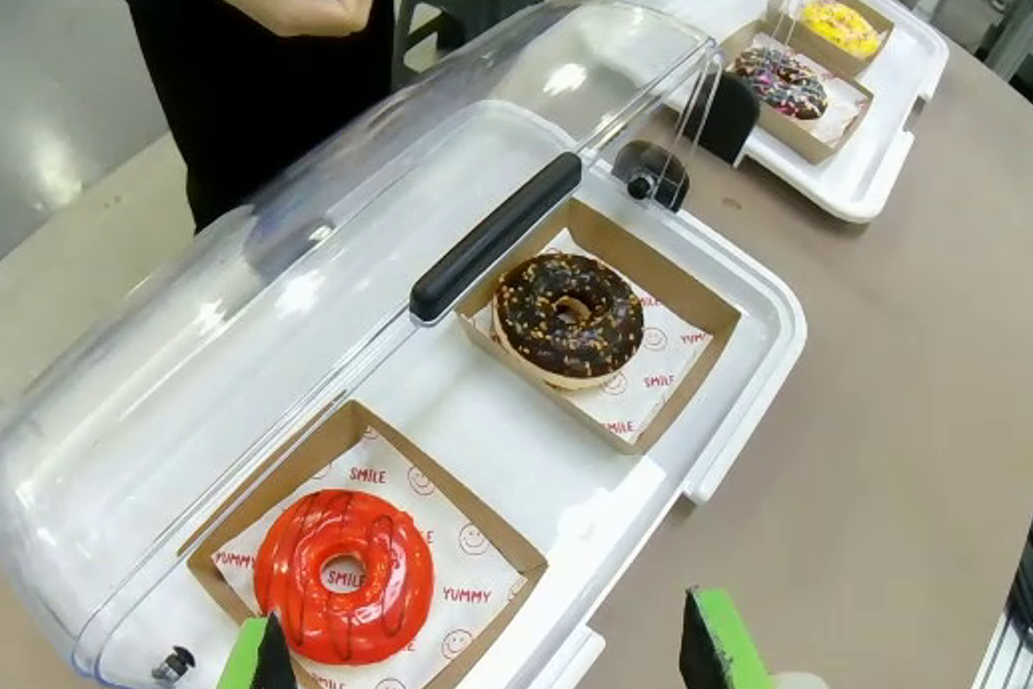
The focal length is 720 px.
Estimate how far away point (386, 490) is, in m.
0.41
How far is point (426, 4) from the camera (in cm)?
154.7
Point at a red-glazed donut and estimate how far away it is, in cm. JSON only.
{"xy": [364, 626], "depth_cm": 34.3}
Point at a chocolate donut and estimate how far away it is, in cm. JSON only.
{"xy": [564, 312], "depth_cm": 45.2}
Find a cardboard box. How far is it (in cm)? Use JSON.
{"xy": [596, 232], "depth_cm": 48.3}
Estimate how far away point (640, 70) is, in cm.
31.9
